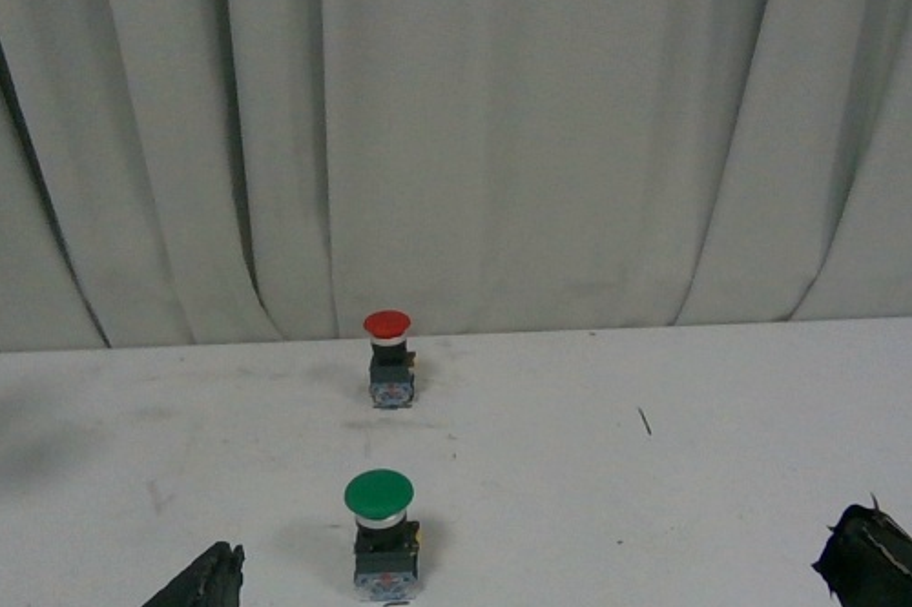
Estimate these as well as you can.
Operator: How far is the green button in front of your fingers, counting only the direction they point, in millimetres?
Robot: around 242 mm
Operator: What's the lateral misalignment of the green button relative to the jaws, in millimetres?
Robot: 48 mm to the left
